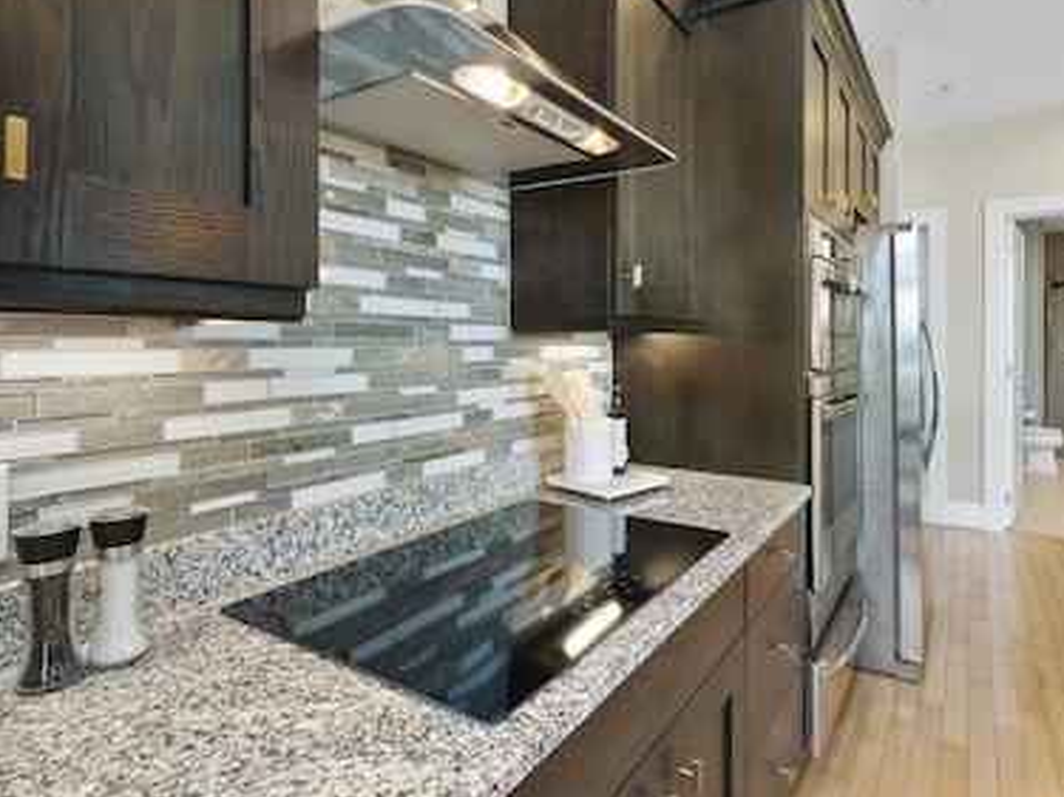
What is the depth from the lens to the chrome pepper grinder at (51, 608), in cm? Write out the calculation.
Edges: (46, 523), (48, 692)
True size across the line of sight ≈ 18.5 cm
Apparent size = sqrt((48 - 46)^2 + (692 - 523)^2) = 169 px
Focal length ≈ 660 px
Depth = focal length * true size / apparent size = 660 * 18.5 / 169 = 72.2 cm
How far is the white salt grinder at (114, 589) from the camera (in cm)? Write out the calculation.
Edges: (118, 508), (117, 667)
True size across the line of sight ≈ 18.7 cm
Apparent size = sqrt((118 - 117)^2 + (667 - 508)^2) = 159 px
Depth = focal length * true size / apparent size = 660 * 18.7 / 159 = 77.6 cm
